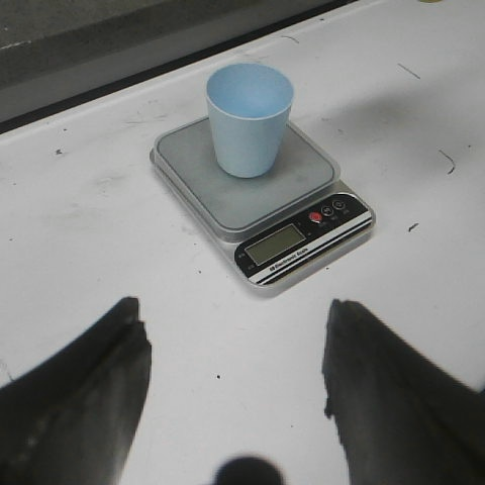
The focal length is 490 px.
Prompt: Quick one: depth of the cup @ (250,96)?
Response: 45.4 centimeters.

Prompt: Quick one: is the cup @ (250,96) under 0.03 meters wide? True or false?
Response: False.

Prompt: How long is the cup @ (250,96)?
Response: 10.0 centimeters.

